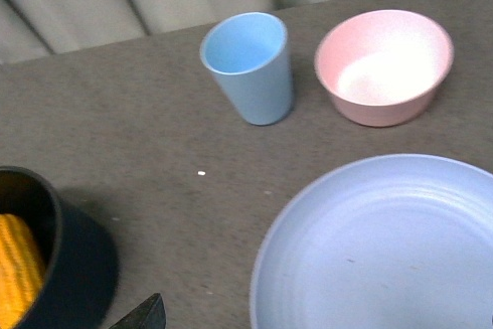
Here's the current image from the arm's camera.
- Looking at this picture, how long is the blue cup (cm)? Round it.
- about 10 cm
- How broad is the blue cup (cm)? Round it.
- about 7 cm
- Which has the larger depth value, the blue cup or the plate?
- the blue cup
